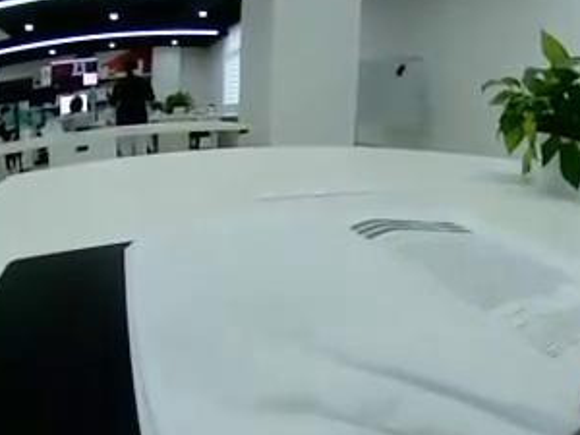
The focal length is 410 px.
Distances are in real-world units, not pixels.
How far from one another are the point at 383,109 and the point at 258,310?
3562mm

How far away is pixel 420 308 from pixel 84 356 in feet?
0.60

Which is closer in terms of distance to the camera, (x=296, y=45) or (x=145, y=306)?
(x=145, y=306)

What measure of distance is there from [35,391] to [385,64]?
3708 millimetres

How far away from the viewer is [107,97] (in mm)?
4469

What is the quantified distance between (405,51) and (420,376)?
3750 mm

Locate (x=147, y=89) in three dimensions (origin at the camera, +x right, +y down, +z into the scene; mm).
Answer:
(-1542, -1465, 4186)

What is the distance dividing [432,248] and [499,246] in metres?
0.07

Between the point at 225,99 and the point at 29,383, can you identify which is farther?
the point at 225,99

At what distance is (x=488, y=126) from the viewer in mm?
2681

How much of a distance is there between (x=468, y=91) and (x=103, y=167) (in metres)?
2.79

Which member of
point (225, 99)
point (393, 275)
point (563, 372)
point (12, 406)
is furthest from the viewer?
point (225, 99)

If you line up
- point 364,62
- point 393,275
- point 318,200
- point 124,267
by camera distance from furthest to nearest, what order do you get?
point 364,62
point 318,200
point 124,267
point 393,275

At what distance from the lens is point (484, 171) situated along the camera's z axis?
3.172 feet

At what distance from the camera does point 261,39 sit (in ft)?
9.20

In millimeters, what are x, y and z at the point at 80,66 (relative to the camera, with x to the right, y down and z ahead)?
(-2507, -1959, 4289)

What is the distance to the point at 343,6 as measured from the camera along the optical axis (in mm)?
2809

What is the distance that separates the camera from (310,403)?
14.5cm

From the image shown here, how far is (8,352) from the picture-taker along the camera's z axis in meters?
0.17

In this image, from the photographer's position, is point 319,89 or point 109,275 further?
point 319,89

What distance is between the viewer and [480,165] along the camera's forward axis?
106.8 cm

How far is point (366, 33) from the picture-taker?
3858 millimetres

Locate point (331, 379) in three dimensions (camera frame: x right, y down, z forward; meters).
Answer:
(0.018, 0.067, 0.159)
